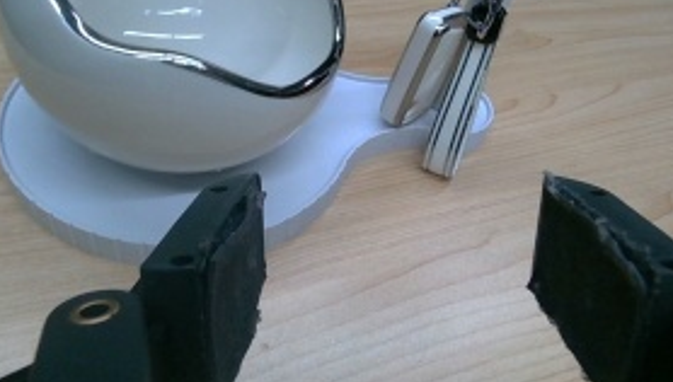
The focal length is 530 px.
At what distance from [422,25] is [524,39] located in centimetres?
19.9

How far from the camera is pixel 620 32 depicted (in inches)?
17.27

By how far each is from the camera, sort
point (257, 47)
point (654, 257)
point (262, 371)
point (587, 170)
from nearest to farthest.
point (654, 257)
point (262, 371)
point (257, 47)
point (587, 170)

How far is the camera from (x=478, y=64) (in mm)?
257

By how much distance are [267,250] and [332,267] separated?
0.098 ft

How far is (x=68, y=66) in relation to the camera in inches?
6.74

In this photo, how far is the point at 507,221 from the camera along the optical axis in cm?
27.0

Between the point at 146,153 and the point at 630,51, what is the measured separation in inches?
15.45

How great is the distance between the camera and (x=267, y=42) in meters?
0.273

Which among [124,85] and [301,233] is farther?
[301,233]

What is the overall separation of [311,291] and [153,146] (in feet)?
0.286

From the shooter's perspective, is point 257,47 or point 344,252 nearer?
point 344,252

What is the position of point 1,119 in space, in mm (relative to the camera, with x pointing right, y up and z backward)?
(-153, 33, -243)

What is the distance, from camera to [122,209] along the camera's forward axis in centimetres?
22.2

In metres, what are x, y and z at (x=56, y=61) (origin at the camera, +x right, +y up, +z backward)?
(-0.090, 0.042, -0.171)

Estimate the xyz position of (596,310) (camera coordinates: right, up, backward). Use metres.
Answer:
(0.040, -0.019, -0.080)

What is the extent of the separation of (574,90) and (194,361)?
1.181 ft

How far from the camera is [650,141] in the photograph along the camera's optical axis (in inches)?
13.33

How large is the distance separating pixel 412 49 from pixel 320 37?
4.3 cm

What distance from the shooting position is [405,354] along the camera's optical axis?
213mm

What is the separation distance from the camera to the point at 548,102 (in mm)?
349

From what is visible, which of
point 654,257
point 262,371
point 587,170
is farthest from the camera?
point 587,170
